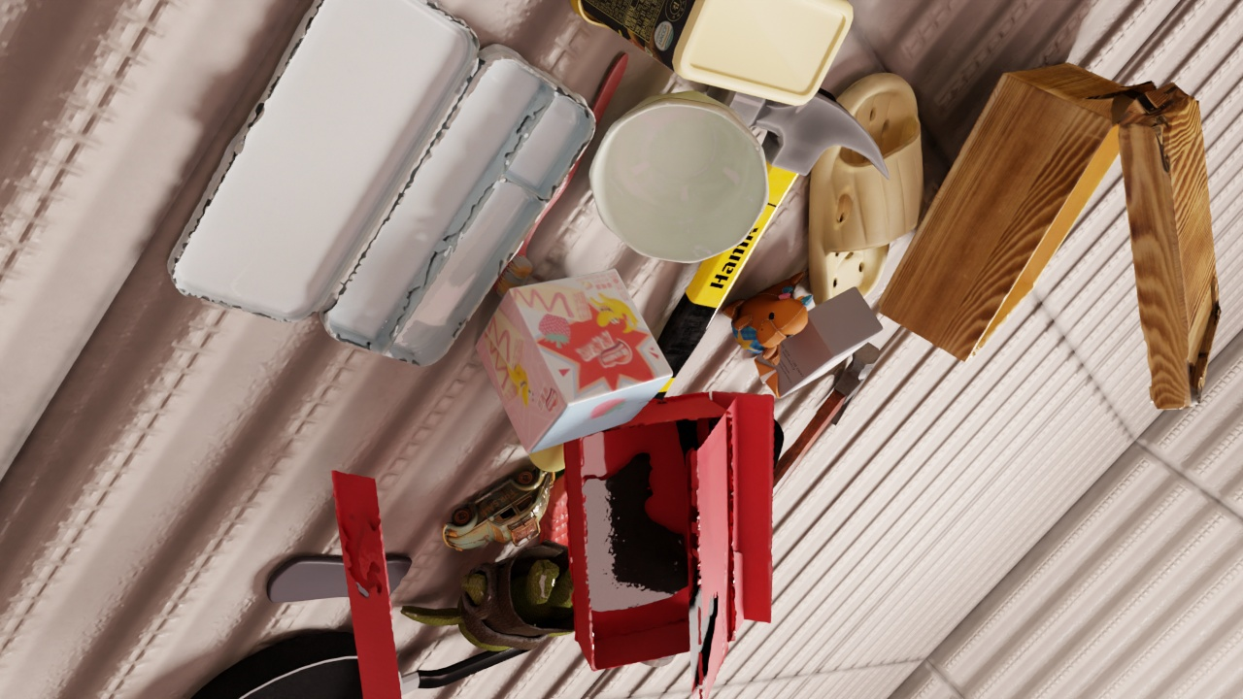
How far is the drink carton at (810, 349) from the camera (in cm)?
85.0
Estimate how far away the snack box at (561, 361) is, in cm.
63.2
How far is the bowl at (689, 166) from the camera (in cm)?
60.1
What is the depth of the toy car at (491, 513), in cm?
77.0
